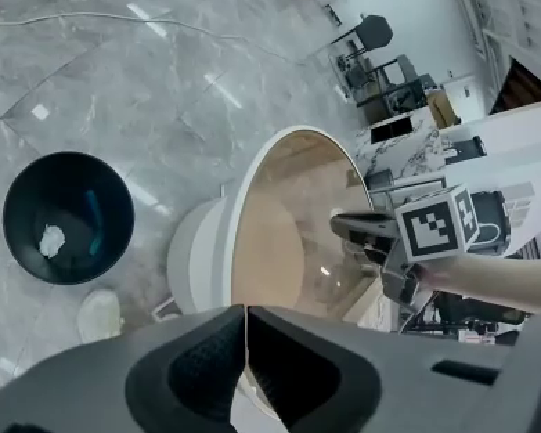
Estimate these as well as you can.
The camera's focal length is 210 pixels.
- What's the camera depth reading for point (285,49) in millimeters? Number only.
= 1318
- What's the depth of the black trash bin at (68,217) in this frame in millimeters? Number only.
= 368
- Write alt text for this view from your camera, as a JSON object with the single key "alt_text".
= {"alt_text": "Wrist-camera view of a robot gripper over a grey tiled floor, with a black bin, a large white round-rimmed object and a second gripper bearing square markers."}
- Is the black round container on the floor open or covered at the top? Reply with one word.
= Open
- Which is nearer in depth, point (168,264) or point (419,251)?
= point (419,251)
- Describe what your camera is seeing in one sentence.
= My gripper is above a shiny grey tiled floor with a large white round-rimmed object and a black round bin on it, while another gripper with black-and-white square markers reaches in from the right and office furniture stands in the background.
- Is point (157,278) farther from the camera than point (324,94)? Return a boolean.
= false
